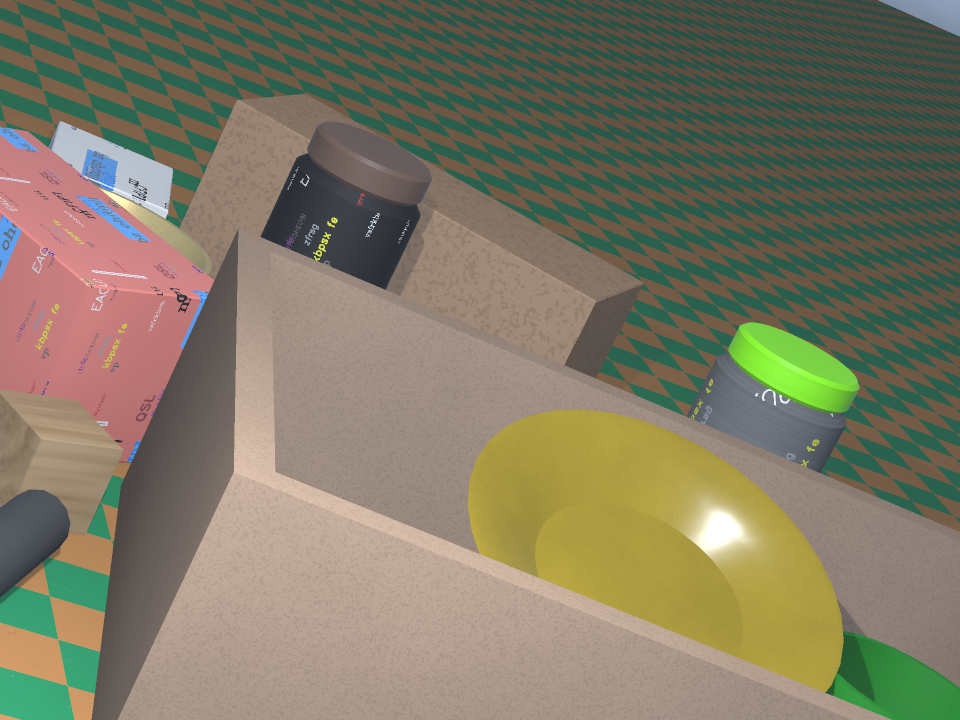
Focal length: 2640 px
Say the depth of the spot at [59, 353]. Round it. Spell it out. one hundred four centimetres
Which of the spot at [562, 231] and the plate at [657, 537] is at the greater distance from the camera? the spot at [562, 231]
Straight-line distance, the spot at [68, 298] to the block at [55, 453]? Round it. Spell it out. eight centimetres
